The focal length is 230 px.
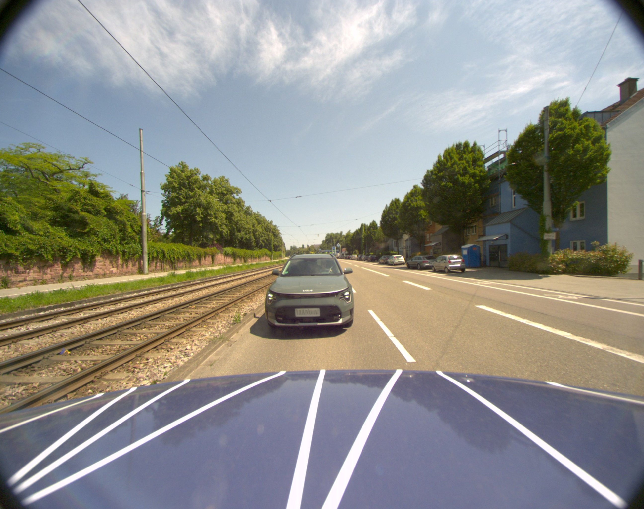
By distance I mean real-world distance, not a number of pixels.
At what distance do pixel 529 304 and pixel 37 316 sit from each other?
1481 centimetres

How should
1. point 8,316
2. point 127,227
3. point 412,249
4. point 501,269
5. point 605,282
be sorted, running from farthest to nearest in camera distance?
point 412,249 > point 501,269 > point 127,227 > point 605,282 > point 8,316

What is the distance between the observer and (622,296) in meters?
8.46

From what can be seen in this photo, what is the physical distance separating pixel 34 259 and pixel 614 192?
3320cm

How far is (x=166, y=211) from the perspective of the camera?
38051 millimetres

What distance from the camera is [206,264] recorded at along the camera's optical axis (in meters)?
29.4

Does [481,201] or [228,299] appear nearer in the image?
[228,299]

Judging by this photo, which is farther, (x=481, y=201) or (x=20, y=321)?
(x=481, y=201)

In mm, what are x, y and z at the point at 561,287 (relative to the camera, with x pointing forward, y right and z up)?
(10796, 11355, -1462)

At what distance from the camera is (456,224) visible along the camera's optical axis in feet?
83.3

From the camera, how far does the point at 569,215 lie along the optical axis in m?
16.6

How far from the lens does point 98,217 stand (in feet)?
49.7

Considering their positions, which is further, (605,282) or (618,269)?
(618,269)

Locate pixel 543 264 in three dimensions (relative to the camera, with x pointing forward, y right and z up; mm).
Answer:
(14300, 13958, -447)

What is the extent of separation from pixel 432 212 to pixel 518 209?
7.85m

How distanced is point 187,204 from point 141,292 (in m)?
26.6

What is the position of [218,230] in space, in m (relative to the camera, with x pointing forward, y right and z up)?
(34.79, -16.18, 4.05)

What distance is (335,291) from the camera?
4.42 meters

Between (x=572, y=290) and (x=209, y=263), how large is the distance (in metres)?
33.1

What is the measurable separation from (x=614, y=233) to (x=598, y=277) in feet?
11.3

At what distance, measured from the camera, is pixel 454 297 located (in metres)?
8.11

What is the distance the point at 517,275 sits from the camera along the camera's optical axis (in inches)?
612

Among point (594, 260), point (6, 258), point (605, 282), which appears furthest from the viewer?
point (594, 260)
